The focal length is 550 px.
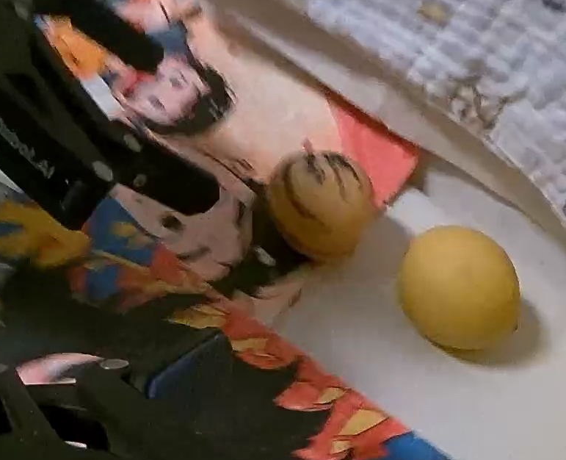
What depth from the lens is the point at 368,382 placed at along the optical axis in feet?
0.792

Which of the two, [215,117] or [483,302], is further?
[215,117]

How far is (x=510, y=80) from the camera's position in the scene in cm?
24.4

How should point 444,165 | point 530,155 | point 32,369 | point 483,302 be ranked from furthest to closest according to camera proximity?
1. point 444,165
2. point 530,155
3. point 483,302
4. point 32,369

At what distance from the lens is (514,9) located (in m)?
0.226

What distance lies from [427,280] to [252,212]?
0.336 feet

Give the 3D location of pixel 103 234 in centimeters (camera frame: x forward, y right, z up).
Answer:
(26.2, -8.9, -0.3)

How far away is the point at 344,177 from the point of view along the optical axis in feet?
0.848

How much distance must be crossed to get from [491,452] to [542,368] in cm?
6.5

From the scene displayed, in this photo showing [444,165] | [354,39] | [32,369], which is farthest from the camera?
[444,165]

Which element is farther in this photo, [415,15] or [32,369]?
[415,15]

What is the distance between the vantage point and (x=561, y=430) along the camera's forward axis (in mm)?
239

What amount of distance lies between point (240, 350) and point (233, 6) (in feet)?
0.718

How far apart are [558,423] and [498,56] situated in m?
0.188

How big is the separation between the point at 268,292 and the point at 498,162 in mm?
145

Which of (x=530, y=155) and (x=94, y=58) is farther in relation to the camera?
(x=94, y=58)

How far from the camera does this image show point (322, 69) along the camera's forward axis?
324 millimetres

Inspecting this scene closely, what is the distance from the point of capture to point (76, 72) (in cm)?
33.6

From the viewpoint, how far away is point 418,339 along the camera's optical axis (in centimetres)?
26.4

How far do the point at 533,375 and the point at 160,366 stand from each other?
0.222 m

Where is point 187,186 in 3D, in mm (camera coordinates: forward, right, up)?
(197, -35, 15)

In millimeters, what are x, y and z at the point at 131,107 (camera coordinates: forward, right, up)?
(329, -96, 73)

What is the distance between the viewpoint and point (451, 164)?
1.060ft
